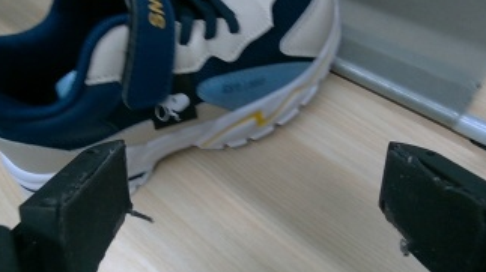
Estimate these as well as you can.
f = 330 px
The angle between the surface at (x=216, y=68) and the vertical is 31°.
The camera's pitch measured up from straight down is 29°.
